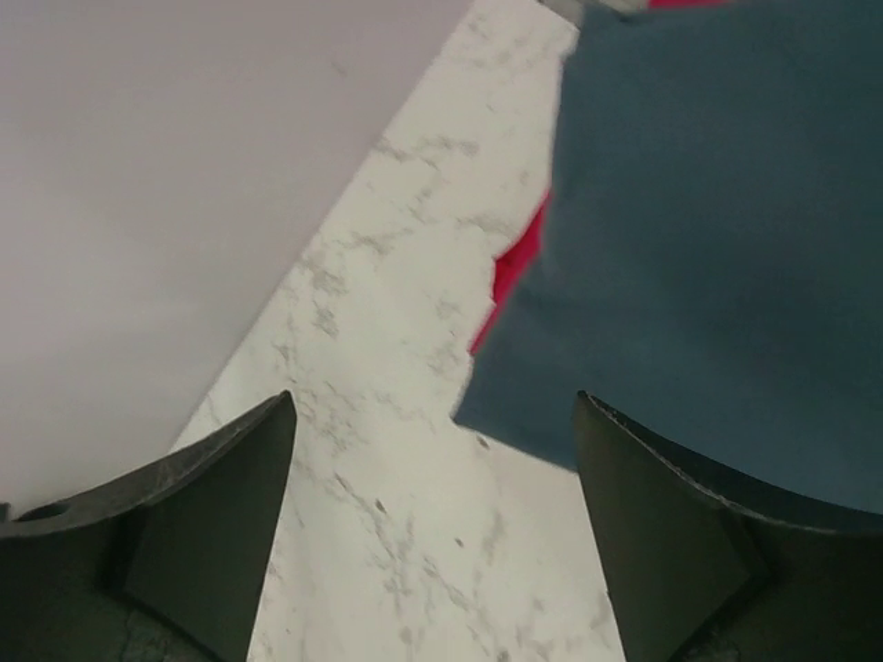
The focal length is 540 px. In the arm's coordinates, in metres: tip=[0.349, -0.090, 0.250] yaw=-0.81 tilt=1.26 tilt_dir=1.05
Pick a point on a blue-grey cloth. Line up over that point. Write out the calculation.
Blue-grey cloth: at (704, 286)
Spot straight below the gripper: (701, 448)
Gap right in the image ≈ 0.044 m
Gap up in the image ≈ 0.059 m
Image right, in the arm's axes = (cos(yaw), sin(yaw)) = (cos(-0.81), sin(-0.81)) = (0.689, -0.724)
Image up, in the arm's axes = (-sin(yaw), cos(yaw)) = (0.724, 0.689)
Move = gap right × image right + gap up × image up = 0.044 × (0.689, -0.724) + 0.059 × (0.724, 0.689) = (0.073, 0.009) m
Target = tip + move = (0.349, -0.090) + (0.073, 0.009) = (0.422, -0.081) m
Distance to move = √(0.073² + 0.009²) = 0.074 m
Lined up before the move (within 0.02 m)? 0.074 ≥ 0.02, so no
